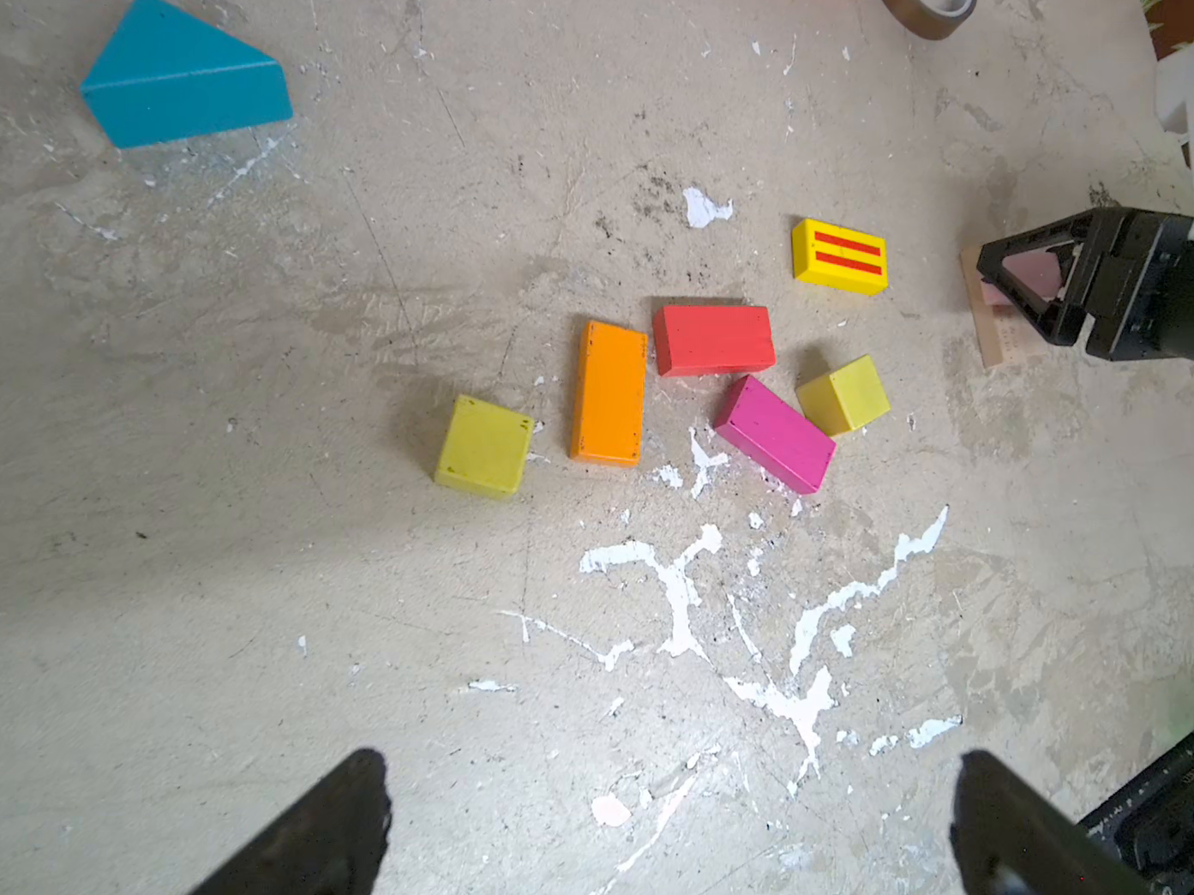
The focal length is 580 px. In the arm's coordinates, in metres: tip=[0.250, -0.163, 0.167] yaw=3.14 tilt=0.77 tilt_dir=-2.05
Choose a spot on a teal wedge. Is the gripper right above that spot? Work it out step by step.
Teal wedge: at (183, 85)
Going straight down, the gripper lands at: (505, 672)
Offset right in the picture ≈ -0.121 m
Offset up in the picture ≈ 0.187 m
Picture right, in the arm's axes = (cos(yaw), sin(yaw)) = (cos(3.14), sin(3.14)) = (-1.000, 0.002)
Picture up, in the arm's axes = (-sin(yaw), cos(yaw)) = (-0.002, -1.000)
Move = offset right × picture right + offset up × picture up = -0.121 × (-1.000, 0.002) + 0.187 × (-0.002, -1.000) = (0.121, -0.187) m
Target = tip + move = (0.250, -0.163) + (0.121, -0.187) = (0.371, -0.350) m
Distance to move = √(0.121² + (-0.187)²) = 0.223 m
Lined up (within 0.02 m)? 0.223 ≥ 0.02, so no
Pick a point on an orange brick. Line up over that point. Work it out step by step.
Orange brick: at (607, 392)
Going straight down, the gripper lands at: (505, 672)
Offset right in the picture ≈ 0.035 m
Offset up in the picture ≈ 0.110 m
Picture right, in the arm's axes = (cos(yaw), sin(yaw)) = (cos(3.14), sin(3.14)) = (-1.000, 0.002)
Picture up, in the arm's axes = (-sin(yaw), cos(yaw)) = (-0.002, -1.000)
Move = offset right × picture right + offset up × picture up = 0.035 × (-1.000, 0.002) + 0.110 × (-0.002, -1.000) = (-0.035, -0.110) m
Target = tip + move = (0.250, -0.163) + (-0.035, -0.110) = (0.215, -0.273) m
Distance to move = √((-0.035)² + (-0.110)²) = 0.115 m
Lined up to begin with (within 0.02 m)? 0.115 ≥ 0.02, so no
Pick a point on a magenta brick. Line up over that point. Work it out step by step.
Magenta brick: at (773, 433)
Going straight down, the gripper lands at: (505, 672)
Offset right in the picture ≈ 0.121 m
Offset up in the picture ≈ 0.101 m
Picture right, in the arm's axes = (cos(yaw), sin(yaw)) = (cos(3.14), sin(3.14)) = (-1.000, 0.002)
Picture up, in the arm's axes = (-sin(yaw), cos(yaw)) = (-0.002, -1.000)
Move = offset right × picture right + offset up × picture up = 0.121 × (-1.000, 0.002) + 0.101 × (-0.002, -1.000) = (-0.121, -0.101) m
Target = tip + move = (0.250, -0.163) + (-0.121, -0.101) = (0.129, -0.264) m
Distance to move = √((-0.121)² + (-0.101)²) = 0.158 m
Lined up to begin with (within 0.02 m)? 0.158 ≥ 0.02, so no
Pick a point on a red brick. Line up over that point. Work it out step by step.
Red brick: at (712, 339)
Going straight down, the gripper lands at: (505, 672)
Offset right in the picture ≈ 0.087 m
Offset up in the picture ≈ 0.141 m
Picture right, in the arm's axes = (cos(yaw), sin(yaw)) = (cos(3.14), sin(3.14)) = (-1.000, 0.002)
Picture up, in the arm's axes = (-sin(yaw), cos(yaw)) = (-0.002, -1.000)
Move = offset right × picture right + offset up × picture up = 0.087 × (-1.000, 0.002) + 0.141 × (-0.002, -1.000) = (-0.087, -0.141) m
Target = tip + move = (0.250, -0.163) + (-0.087, -0.141) = (0.163, -0.304) m
Distance to move = √((-0.087)² + (-0.141)²) = 0.166 m
Lined up to begin with (within 0.02 m)? 0.166 ≥ 0.02, so no
